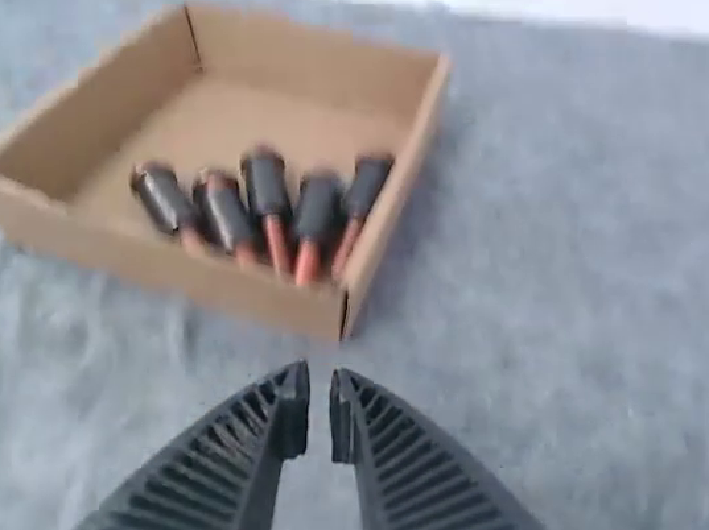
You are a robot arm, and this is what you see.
1. What depth would a depth sensor at the camera report for the point at (x=680, y=373)?
Options: 21.6 cm | 90.3 cm | 44.1 cm
21.6 cm
2. Tell me which of the point at (x=658, y=306) and the point at (x=198, y=166) sits nearer to the lens.
Options: the point at (x=198, y=166) | the point at (x=658, y=306)
the point at (x=658, y=306)
3. How far apart are the point at (x=680, y=373) and the point at (x=658, y=306) in real space, point to point?
Options: 1.1 cm | 1.9 cm | 3.2 cm | 5.7 cm
3.2 cm
4. Checking: how far is the point at (x=198, y=166) from the point at (x=572, y=444)?
Options: 5.3 cm | 20.3 cm | 10.4 cm | 2.7 cm
20.3 cm
5. What is the distance between the camera and the point at (x=112, y=481)?
Options: 8.6 cm | 18.3 cm
18.3 cm
6. Is the point at (x=103, y=447) more remote from the camera than the point at (x=646, y=156)?
Options: No | Yes
No
